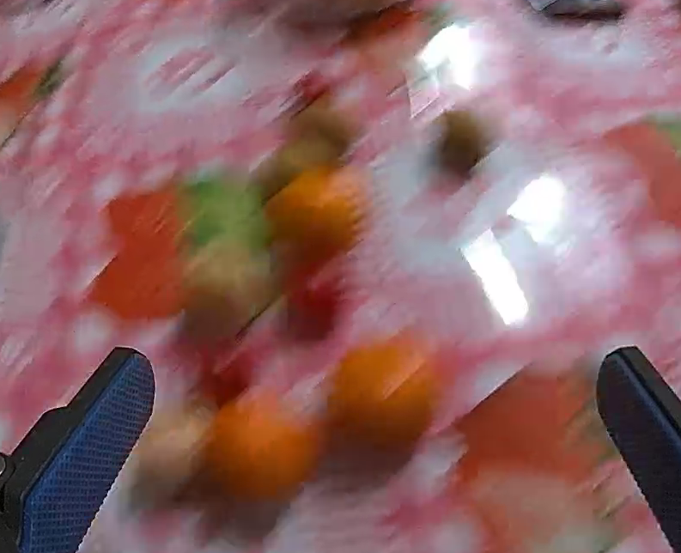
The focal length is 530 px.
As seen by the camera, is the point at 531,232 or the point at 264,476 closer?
the point at 264,476

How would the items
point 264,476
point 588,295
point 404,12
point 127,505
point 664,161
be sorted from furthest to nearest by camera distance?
point 404,12 > point 664,161 > point 588,295 > point 127,505 > point 264,476

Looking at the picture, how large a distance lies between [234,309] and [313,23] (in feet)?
0.661

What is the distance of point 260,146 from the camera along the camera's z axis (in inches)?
9.80

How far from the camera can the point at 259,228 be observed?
22.4 cm

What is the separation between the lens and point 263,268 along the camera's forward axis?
8.43 inches

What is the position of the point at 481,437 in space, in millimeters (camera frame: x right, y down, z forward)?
(48, 57, 173)

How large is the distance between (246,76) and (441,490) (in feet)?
0.759

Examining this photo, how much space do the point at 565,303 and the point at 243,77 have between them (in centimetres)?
20.5

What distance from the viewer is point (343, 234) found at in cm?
19.3

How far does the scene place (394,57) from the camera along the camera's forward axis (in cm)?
27.6

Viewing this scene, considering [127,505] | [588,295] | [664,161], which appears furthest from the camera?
[664,161]

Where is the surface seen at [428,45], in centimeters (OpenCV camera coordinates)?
(5.0, -13.3, 28.0)

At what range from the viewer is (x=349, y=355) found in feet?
0.551

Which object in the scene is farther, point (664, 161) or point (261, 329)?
point (664, 161)

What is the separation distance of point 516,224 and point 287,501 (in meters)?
0.144

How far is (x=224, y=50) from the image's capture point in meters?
0.291

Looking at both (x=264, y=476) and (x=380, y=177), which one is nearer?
(x=264, y=476)

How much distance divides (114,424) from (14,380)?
139 millimetres

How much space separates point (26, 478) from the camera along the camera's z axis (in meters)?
0.069

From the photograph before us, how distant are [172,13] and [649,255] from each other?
328mm

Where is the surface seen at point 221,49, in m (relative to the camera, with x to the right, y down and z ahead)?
(-0.074, -0.135, 0.292)

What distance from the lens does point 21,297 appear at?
0.215 metres
